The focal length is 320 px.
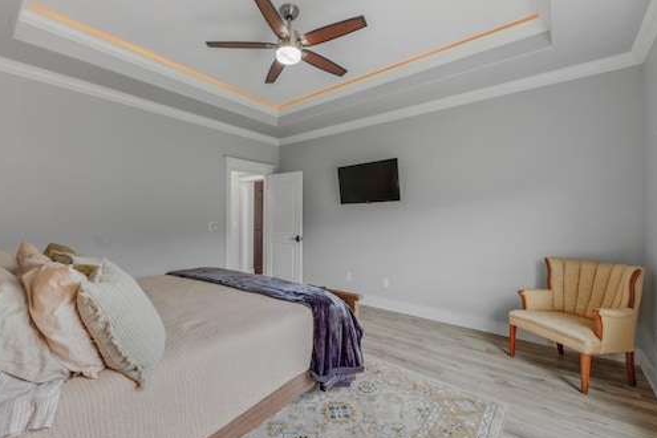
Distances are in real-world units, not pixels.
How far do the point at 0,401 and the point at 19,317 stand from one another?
244 millimetres

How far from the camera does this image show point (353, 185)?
4.25m

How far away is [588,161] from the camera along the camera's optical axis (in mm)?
2983

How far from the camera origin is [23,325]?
0.96 metres

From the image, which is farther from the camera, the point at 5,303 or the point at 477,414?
the point at 477,414

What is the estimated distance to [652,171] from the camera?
2.58 meters

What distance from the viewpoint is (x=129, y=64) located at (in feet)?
9.02

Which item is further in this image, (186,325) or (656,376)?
(656,376)

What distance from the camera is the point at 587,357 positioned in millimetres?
2315

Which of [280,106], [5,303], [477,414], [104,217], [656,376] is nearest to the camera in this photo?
[5,303]

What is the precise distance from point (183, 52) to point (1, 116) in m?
1.62

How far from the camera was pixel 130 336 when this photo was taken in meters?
1.14

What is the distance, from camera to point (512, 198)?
10.9 ft

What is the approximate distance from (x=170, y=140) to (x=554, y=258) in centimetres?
421

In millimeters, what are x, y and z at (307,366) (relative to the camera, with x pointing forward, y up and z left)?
(1996, -938, 149)

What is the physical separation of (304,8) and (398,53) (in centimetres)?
107

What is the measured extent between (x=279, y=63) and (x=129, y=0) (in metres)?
1.12

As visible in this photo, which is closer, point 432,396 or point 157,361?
point 157,361

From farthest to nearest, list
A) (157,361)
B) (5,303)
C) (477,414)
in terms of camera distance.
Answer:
(477,414), (157,361), (5,303)

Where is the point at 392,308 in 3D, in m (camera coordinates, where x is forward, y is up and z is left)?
(4.07, -1.13, -0.77)

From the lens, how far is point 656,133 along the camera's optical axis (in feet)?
8.18

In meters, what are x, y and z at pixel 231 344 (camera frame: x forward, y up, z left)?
(1.50, -0.61, 0.48)

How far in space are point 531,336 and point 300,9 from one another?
3547 mm
